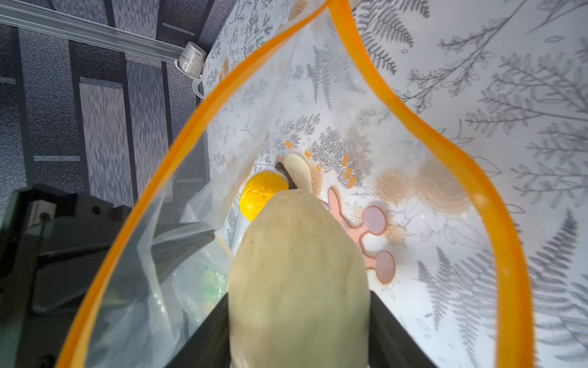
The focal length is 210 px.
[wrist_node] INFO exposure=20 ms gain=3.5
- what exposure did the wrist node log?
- The wrist node logged an exposure of 20 ms.
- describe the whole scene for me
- A pale, rounded object sits at the bottom centre, framed by orange-edged, see-through parts of the gripper. Behind it is a white surface printed with ferns and leaves, holding a yellow round item, a pinkish item with rounded ends and a light-coloured cup. Grey patterned flooring and a dark object fill the left side.
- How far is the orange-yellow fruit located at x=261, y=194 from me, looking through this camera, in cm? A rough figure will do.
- 25 cm.
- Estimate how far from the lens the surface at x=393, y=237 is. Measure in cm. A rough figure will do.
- 18 cm.
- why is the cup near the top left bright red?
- It isn't red, the cup there is white or light grey.
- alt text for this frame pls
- Wrist-camera view of a pale rounded object in front of a leaf-patterned surface with a few small items on it.
